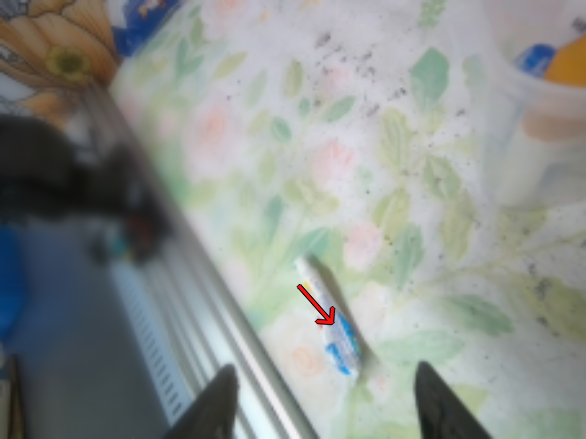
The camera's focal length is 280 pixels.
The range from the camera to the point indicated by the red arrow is 8.5 inches.
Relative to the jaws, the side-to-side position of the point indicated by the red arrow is 0.2 inches right.
